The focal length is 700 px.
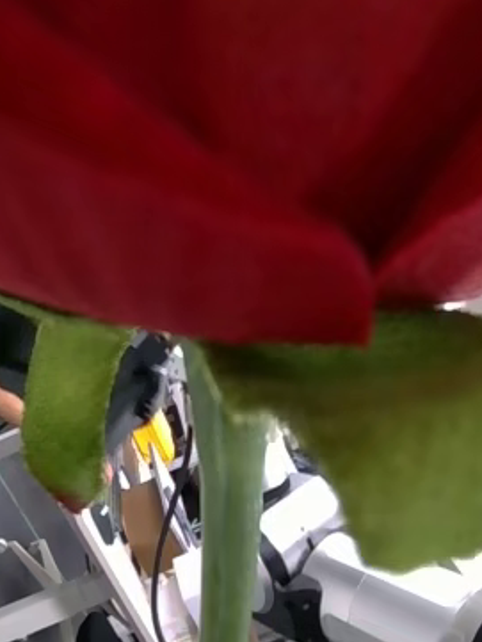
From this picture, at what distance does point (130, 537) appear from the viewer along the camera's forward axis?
5.481 ft

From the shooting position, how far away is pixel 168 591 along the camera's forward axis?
1.664m

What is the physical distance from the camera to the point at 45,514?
3751 millimetres

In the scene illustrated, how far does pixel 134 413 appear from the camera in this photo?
0.415m

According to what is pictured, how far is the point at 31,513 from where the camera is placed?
3.585 metres

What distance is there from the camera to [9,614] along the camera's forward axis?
1.560m
